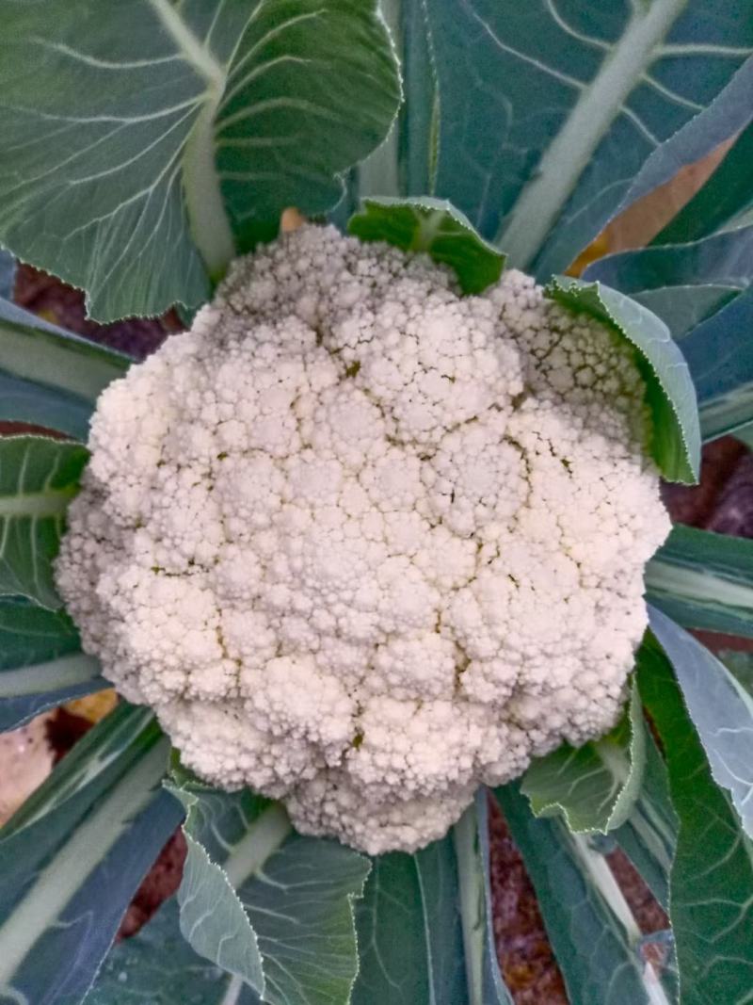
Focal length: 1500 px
What does the midrib at (257, 845) measure across (millimetres)?
Answer: ~10 millimeters
For this image, determine the depth of the midrib at (257, 845). Report lengths in millimetres.
Answer: ~450 millimeters
